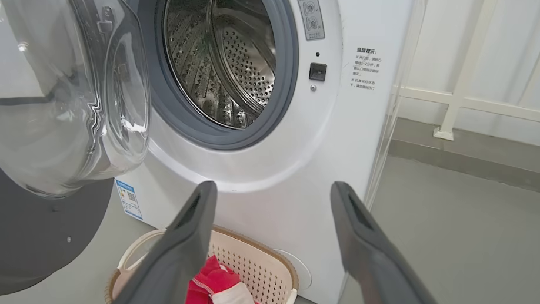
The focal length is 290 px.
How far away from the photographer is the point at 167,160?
0.585 metres

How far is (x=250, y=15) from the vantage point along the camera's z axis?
0.712 meters

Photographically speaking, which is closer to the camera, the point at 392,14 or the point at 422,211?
the point at 392,14

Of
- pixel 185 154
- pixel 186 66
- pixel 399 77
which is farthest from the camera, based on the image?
pixel 186 66

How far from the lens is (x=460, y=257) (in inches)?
27.56

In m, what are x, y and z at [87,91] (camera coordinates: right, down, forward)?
(-0.192, -0.064, 0.294)

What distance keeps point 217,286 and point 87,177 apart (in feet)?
0.772

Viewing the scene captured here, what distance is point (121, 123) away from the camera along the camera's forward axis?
13.24 inches

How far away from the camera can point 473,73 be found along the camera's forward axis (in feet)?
3.321

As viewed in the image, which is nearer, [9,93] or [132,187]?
[9,93]

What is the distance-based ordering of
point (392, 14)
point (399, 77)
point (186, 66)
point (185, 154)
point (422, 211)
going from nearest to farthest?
point (392, 14)
point (399, 77)
point (185, 154)
point (186, 66)
point (422, 211)

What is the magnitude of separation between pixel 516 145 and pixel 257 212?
110.1 centimetres

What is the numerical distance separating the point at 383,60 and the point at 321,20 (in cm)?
9.1

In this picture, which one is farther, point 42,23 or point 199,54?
point 199,54

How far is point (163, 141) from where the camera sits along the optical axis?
0.581 m

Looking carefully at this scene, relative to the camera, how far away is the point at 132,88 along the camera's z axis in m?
0.353

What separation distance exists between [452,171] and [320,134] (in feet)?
2.820

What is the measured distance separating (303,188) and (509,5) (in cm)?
98.7

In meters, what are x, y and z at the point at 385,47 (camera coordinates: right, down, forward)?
(0.126, -0.114, 0.314)

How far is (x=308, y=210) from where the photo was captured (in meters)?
0.463

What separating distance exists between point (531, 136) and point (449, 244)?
26.63 inches

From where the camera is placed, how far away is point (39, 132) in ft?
0.821

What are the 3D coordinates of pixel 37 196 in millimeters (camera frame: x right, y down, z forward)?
(-227, 44, 272)
